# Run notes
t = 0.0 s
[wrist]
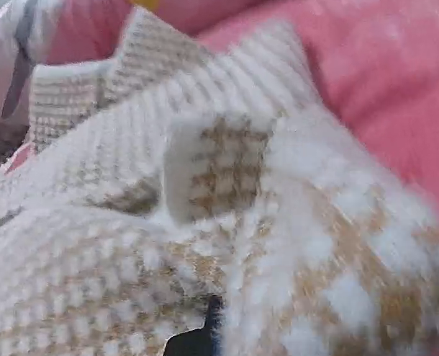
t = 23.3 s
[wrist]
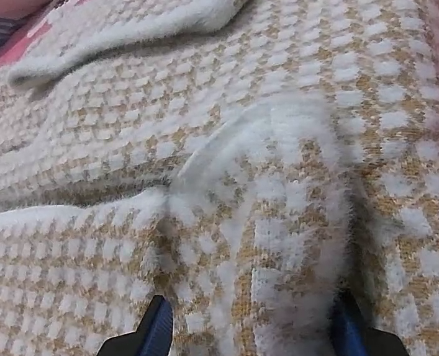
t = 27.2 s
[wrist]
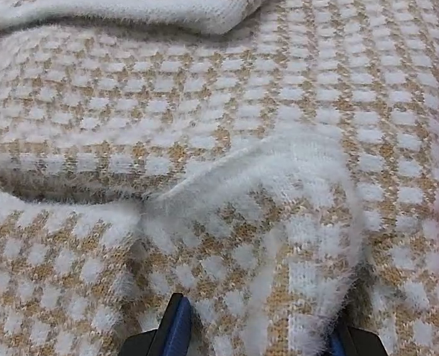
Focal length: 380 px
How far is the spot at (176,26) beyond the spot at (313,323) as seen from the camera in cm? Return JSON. {"value_cm": 8.9}
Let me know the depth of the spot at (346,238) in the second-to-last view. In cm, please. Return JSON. {"value_cm": 9.8}
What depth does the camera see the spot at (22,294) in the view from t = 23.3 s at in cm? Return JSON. {"value_cm": 16.5}
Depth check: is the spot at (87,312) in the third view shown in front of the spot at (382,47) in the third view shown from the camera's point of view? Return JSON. {"value": true}
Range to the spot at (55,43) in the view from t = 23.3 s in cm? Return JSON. {"value_cm": 27.2}
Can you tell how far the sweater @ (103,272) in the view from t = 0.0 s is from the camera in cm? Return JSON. {"value_cm": 14.6}
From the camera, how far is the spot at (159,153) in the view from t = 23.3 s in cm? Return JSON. {"value_cm": 13.8}
